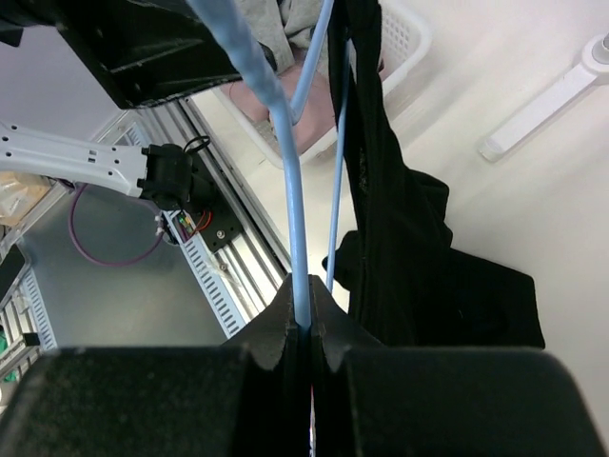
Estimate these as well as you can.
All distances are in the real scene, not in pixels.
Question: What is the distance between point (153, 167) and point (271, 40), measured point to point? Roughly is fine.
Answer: 0.24m

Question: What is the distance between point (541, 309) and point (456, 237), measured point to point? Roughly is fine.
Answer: 0.13m

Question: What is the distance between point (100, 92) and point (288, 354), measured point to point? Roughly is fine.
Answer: 0.83m

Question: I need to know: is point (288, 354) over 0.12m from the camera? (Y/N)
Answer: N

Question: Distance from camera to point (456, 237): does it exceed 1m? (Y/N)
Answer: N

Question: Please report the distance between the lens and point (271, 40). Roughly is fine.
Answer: 0.49m

